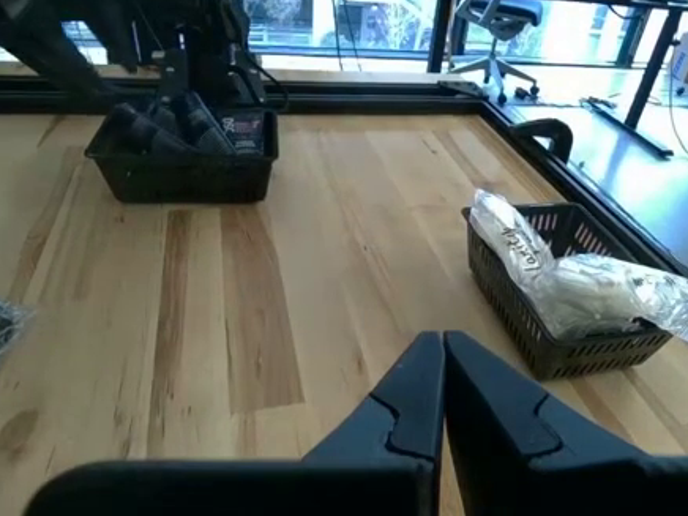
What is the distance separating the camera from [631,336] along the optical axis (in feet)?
1.019

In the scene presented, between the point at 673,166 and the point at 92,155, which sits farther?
the point at 673,166

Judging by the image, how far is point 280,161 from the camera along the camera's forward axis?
56.2 centimetres

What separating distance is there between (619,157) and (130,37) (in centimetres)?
277.4

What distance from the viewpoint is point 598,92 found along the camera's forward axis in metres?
3.344

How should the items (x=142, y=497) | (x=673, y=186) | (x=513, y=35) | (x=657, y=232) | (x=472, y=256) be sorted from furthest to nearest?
1. (x=513, y=35)
2. (x=673, y=186)
3. (x=657, y=232)
4. (x=472, y=256)
5. (x=142, y=497)

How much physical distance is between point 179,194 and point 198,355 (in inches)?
7.39

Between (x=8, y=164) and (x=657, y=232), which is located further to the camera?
(x=657, y=232)

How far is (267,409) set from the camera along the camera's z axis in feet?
1.008

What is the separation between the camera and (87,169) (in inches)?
20.47

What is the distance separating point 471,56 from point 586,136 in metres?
1.051

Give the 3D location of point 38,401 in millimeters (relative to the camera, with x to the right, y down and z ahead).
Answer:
(-171, 81, 307)

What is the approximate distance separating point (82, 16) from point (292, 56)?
313.0 cm

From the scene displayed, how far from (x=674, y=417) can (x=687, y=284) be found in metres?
0.087

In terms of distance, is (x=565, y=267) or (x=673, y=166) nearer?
(x=565, y=267)

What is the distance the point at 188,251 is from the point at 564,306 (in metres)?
0.289

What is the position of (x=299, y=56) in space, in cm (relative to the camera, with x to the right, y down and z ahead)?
(-28.2, -130.7, 336.1)

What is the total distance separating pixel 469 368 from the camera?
0.272 ft

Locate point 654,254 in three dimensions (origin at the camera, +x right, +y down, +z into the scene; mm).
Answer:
(278, -3, 431)

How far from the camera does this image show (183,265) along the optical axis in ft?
1.351

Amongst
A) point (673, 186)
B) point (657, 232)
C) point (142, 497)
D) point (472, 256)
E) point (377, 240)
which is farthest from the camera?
point (673, 186)

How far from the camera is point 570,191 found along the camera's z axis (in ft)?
1.760

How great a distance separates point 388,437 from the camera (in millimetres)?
62
